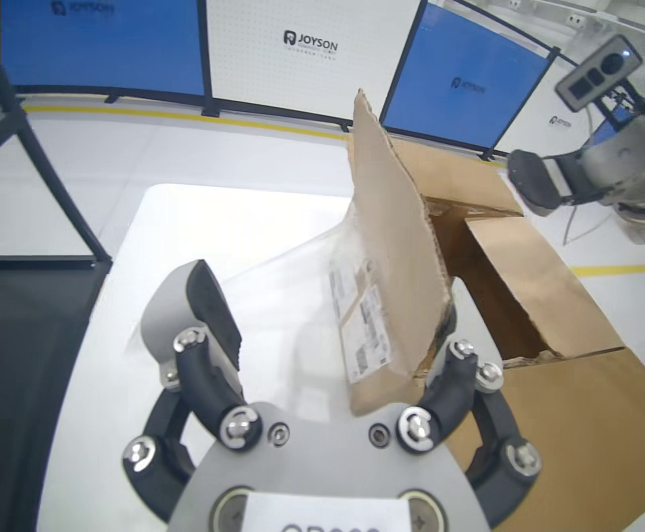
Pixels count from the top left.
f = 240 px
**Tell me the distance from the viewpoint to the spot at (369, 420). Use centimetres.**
6.1 cm

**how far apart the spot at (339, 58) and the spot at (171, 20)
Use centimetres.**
117.2 cm

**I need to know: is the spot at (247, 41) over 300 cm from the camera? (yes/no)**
no

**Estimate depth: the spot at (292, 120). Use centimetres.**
219.8 cm

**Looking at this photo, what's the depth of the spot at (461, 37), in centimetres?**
176.7 cm

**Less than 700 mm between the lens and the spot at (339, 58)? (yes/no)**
no

